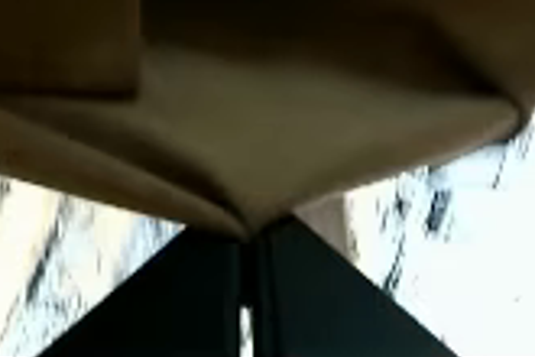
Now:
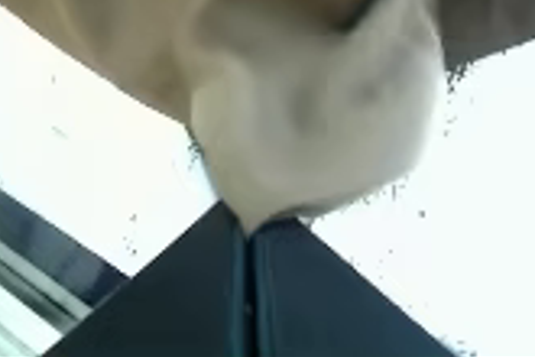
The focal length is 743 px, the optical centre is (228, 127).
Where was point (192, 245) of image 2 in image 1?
on the gripper
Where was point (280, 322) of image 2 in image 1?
on the gripper
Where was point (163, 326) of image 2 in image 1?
on the gripper
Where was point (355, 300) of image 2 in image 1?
on the gripper
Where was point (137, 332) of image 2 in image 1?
on the gripper
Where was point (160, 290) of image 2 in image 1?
on the gripper
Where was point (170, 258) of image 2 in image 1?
on the gripper
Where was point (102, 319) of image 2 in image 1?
on the gripper
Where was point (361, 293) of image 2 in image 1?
on the gripper
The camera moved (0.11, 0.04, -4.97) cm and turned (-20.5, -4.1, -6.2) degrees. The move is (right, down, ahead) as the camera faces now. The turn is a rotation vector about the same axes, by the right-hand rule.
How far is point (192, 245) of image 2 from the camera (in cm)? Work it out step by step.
In image 1: it moves with the camera, so can't triangulate
Depth ≈ 13.5 cm
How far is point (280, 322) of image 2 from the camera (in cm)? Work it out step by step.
In image 1: it moves with the camera, so can't triangulate
Depth ≈ 11.8 cm
